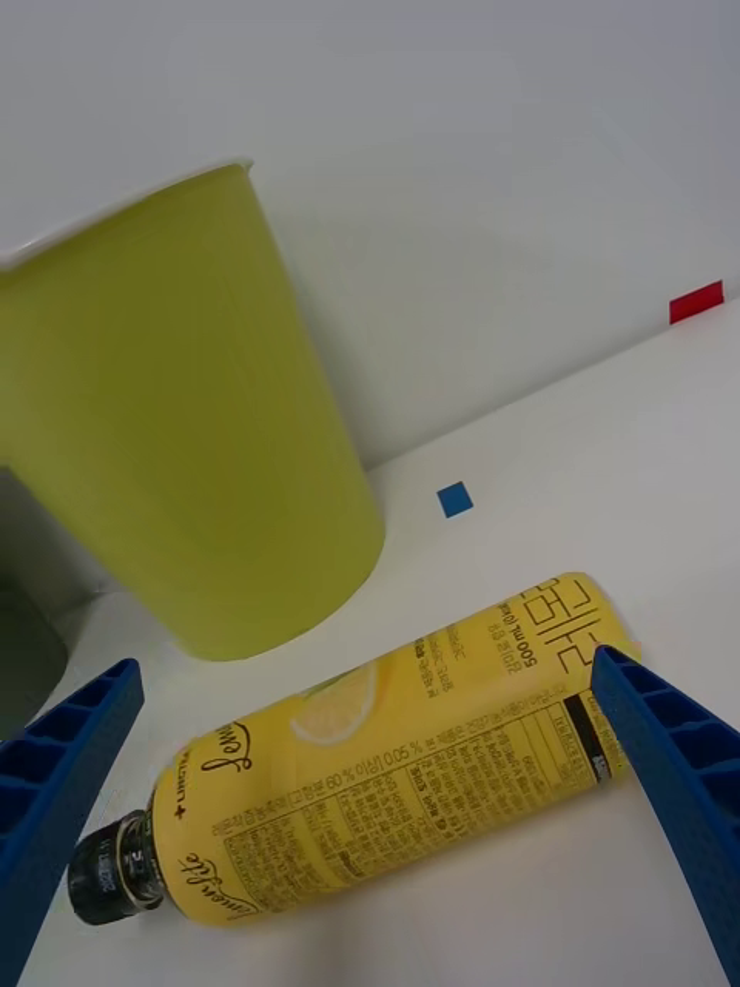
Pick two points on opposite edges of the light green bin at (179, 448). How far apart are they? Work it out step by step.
Real size ≈ 16.5 cm
Edge pixels: (30, 489), (324, 377)
Size in pixels = sqrt((324 - 30)^2 + (489 - 377)^2) = 315 px
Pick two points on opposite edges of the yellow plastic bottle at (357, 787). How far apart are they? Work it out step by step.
Real size ≈ 6.0 cm
Edge pixels: (314, 688), (394, 869)
Size in pixels = sqrt((394 - 314)^2 + (869 - 688)^2) = 198 px
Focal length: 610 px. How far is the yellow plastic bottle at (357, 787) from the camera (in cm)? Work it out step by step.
Depth = focal length * real size / size in pixels = 610 * 6.0 / 198 = 18.5 cm
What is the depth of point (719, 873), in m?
0.089
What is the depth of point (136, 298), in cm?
24.9
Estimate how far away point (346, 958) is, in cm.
19.1
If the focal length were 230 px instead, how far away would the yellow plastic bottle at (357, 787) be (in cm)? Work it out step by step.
Depth = focal length * real size / size in pixels = 230 * 6.0 / 198 = 7.0 cm
